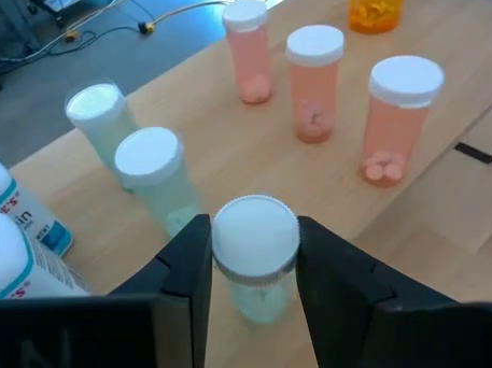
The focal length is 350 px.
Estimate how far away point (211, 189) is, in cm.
19.8
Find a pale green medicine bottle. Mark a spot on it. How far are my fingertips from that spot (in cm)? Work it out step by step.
Where the fingertips would meet: pixel (257, 238), depth ≈ 11.0 cm
Pale green medicine bottle: pixel (149, 157), depth ≈ 13.6 cm
Ahead = object depth - fingertip depth = 13.6 - 11.0 = 2.6 cm
Right of the fingertips ≈ -4.0 cm
Down from the fingertips ≈ -2.7 cm
Total distance = sqrt(ahead^2 + right^2 + down^2) = sqrt(2.6^2 + (-4.0)^2 + (-2.7)^2) = 5.5 cm
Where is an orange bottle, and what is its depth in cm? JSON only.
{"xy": [407, 78], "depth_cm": 13.6}
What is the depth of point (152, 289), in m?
0.063
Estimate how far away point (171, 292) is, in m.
0.064
